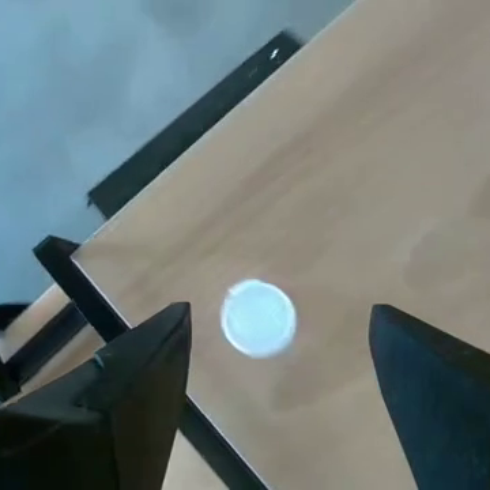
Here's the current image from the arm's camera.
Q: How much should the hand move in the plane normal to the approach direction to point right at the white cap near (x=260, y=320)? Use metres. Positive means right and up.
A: [-0.005, -0.054]
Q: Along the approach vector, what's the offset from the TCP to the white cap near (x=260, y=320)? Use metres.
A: 0.099
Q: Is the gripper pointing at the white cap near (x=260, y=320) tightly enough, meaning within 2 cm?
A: no
